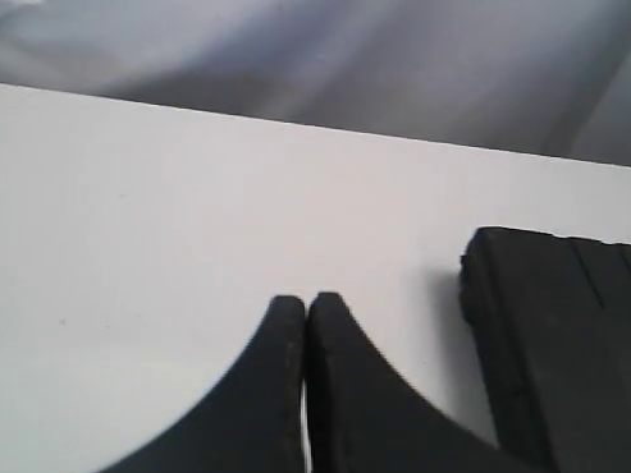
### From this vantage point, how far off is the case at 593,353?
40.3 centimeters

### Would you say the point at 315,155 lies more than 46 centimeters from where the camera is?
yes

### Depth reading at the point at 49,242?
47.9 centimeters

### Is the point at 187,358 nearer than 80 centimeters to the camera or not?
yes

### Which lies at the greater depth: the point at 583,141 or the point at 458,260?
the point at 583,141

